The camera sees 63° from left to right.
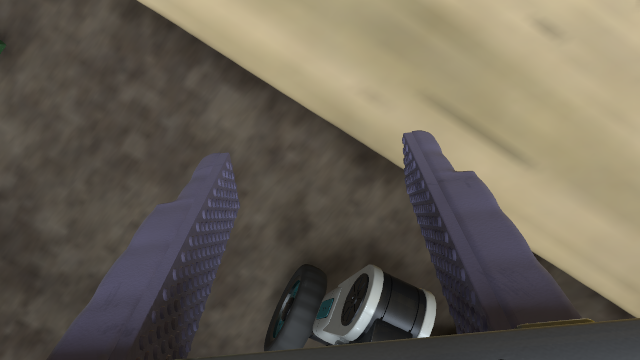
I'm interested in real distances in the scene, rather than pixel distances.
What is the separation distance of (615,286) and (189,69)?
0.93m

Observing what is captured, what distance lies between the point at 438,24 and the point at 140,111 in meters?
0.92

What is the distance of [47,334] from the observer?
122.1 centimetres

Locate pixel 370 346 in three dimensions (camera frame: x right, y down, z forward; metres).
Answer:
(0.007, 0.024, 0.077)

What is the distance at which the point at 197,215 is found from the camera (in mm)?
154

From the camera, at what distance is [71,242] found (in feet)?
3.85

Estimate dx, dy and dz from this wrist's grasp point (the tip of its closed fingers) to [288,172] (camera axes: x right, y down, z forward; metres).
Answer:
(-0.069, -0.013, 0.939)

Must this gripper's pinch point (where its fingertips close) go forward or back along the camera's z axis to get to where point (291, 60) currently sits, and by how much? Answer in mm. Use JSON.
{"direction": "forward", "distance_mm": 105}

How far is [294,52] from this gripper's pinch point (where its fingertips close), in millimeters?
127

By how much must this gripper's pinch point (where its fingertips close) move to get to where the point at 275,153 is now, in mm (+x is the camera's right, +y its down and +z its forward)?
(-96, -54, 929)

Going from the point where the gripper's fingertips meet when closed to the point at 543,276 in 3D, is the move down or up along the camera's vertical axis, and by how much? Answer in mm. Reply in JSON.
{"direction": "down", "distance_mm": 23}

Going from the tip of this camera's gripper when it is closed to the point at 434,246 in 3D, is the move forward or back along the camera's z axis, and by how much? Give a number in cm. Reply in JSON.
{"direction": "back", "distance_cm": 6.0}

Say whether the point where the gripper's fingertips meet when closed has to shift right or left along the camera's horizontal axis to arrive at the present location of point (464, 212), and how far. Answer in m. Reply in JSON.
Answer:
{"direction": "right", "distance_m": 0.037}

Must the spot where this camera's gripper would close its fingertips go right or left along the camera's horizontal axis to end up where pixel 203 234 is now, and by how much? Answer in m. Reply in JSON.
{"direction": "left", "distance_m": 0.035}

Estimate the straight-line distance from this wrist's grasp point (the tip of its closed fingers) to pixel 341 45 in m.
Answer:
0.13

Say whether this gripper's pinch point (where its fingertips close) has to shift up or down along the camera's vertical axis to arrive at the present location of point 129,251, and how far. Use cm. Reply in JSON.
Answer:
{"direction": "down", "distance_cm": 2.3}

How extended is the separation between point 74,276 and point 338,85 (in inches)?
42.46

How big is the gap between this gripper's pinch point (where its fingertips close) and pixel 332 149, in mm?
932

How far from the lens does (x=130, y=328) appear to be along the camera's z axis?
0.11 meters

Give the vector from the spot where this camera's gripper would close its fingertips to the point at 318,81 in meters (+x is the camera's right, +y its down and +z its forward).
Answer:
(-0.001, -0.056, 0.108)
